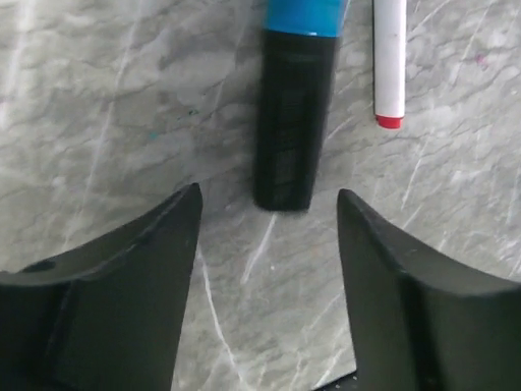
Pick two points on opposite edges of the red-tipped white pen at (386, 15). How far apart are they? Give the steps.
Real size ≈ 1.2 cm
Opposite edges: (373, 15), (405, 15)
Size in pixels = 405 - 373 = 32 px
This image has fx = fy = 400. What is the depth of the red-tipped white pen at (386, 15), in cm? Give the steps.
Distance = focal length × real size / size in pixels = 400 × 1.2 / 32 = 15.0 cm
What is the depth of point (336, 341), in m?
0.240
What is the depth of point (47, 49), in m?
0.120
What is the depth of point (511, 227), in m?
0.278
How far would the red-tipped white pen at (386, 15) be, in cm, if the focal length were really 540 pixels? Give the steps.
Distance = focal length × real size / size in pixels = 540 × 1.2 / 32 = 20.2 cm
